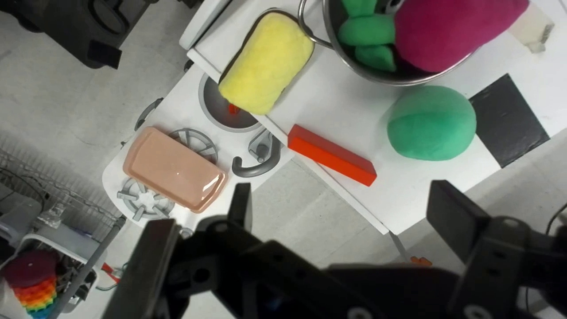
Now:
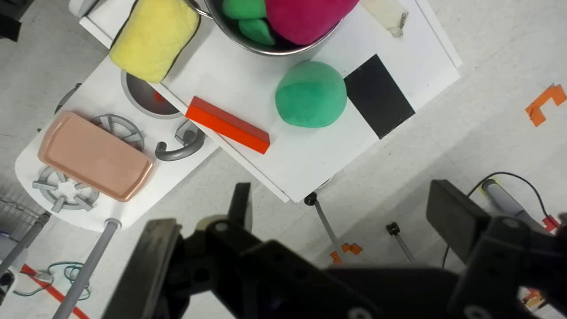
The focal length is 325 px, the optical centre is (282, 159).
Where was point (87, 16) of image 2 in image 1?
[194, 47]
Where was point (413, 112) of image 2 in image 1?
[547, 138]
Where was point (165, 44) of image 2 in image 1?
[278, 76]
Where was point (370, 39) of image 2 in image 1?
[503, 56]
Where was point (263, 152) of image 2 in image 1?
[368, 185]
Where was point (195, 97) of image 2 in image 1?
[295, 125]
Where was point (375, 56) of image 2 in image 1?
[506, 75]
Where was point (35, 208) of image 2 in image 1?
[112, 211]
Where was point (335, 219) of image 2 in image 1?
hidden
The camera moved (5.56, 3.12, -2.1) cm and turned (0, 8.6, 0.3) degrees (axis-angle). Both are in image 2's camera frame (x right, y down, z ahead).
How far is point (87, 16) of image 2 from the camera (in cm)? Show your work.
Match in image 1: (194, 47)
Lens distortion: small
With the camera's turn undone = (194, 47) rotated by (0, -8.6, -0.3) degrees = (138, 41)
Disparity in x = 138 - 87 = 51 px
Pixels from centre = 138 - 282 = -144 px
Depth = (focal length * move right - pixels from centre * move ahead) / disparity = (325 * 5.56 - (-144) * (-2.1)) / 51 = (1807 - 302.4) / 51 = 1504.6 / 51 = 29.5 cm
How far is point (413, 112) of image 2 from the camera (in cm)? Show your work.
Match in image 1: (547, 138)
Lens distortion: small
With the camera's turn undone = (547, 138) rotated by (0, -8.6, -0.3) degrees = (474, 139)
Disparity in x = 474 - 413 = 61 px
Pixels from centre = 474 - 282 = 192 px
Depth = (focal length * move right - pixels from centre * move ahead) / disparity = (325 * 5.56 - 192 * (-2.1)) / 61 = (1807 - (-403.2)) / 61 = 2210.2 / 61 = 36.2 cm
